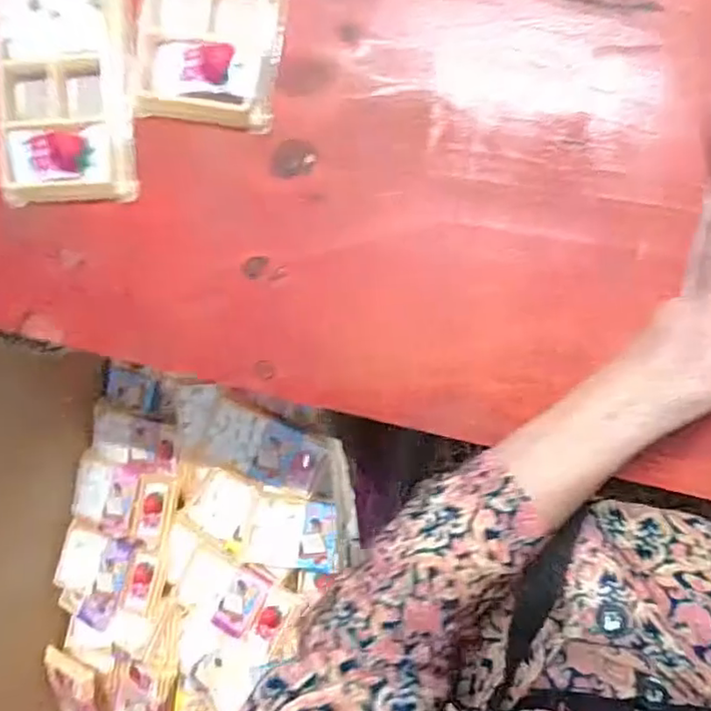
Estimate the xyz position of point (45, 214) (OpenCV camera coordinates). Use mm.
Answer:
(-178, -81, 379)

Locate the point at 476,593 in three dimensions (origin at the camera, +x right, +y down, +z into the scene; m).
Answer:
(0.055, 0.106, 0.262)

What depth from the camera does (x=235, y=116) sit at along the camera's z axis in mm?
338

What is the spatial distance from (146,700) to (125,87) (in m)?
0.67

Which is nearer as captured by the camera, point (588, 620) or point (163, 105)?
point (588, 620)

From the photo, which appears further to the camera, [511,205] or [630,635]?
[511,205]

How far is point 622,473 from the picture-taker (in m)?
0.30

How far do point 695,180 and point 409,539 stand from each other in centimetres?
22.0

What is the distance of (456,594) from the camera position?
0.852 feet

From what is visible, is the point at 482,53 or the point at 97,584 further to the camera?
the point at 97,584

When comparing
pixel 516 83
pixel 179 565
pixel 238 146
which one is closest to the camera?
pixel 516 83

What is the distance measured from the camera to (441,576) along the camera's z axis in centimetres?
26.1

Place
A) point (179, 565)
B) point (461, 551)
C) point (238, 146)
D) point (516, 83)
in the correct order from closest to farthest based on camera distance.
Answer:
point (461, 551), point (516, 83), point (238, 146), point (179, 565)

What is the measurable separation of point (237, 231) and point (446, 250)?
0.382 feet

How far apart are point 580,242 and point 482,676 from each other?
0.761 feet

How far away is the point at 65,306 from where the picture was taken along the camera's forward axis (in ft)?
1.27

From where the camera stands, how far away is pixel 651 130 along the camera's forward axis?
29.0 centimetres

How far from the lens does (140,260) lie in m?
0.37

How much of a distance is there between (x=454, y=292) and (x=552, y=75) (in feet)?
0.40

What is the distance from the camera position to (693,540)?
30.5 centimetres

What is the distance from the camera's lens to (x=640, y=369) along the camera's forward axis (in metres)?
0.25

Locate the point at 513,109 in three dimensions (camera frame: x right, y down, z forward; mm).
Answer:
(83, -127, 309)

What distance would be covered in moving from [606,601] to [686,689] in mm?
52
